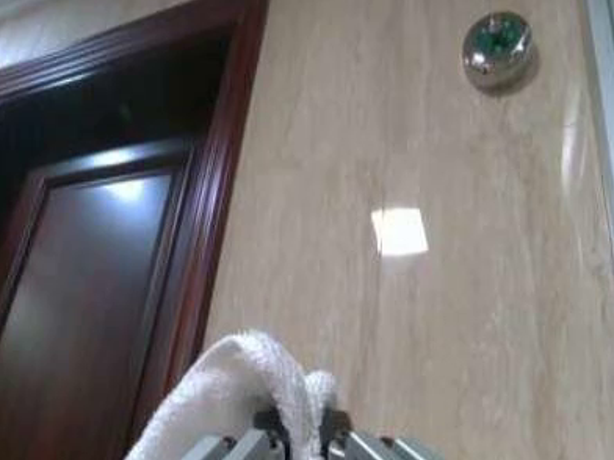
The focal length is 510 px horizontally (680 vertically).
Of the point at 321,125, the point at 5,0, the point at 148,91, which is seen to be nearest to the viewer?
the point at 321,125

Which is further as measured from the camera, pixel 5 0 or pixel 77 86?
pixel 5 0

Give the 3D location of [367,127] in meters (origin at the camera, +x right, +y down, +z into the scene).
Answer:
(0.087, -0.113, 0.760)

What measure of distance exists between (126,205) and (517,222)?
2.498 feet

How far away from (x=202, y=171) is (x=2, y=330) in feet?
1.83

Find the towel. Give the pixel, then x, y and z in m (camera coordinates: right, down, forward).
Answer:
(223, 391), at (-0.033, 0.048, 0.198)

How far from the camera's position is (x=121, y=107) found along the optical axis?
3.701 feet

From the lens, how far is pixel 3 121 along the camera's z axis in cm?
120.8

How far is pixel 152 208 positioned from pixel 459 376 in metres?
0.67

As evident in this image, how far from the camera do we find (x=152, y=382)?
82.2cm

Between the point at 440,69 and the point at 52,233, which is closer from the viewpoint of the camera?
the point at 440,69

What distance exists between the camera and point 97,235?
1038 mm

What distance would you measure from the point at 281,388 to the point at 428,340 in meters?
0.42

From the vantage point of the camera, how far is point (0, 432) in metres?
0.90

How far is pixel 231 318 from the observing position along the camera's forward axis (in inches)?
27.51

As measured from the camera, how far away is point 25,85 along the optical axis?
1.18 metres

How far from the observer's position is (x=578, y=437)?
49.7 centimetres

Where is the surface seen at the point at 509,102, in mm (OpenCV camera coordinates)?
(264, -125, 690)
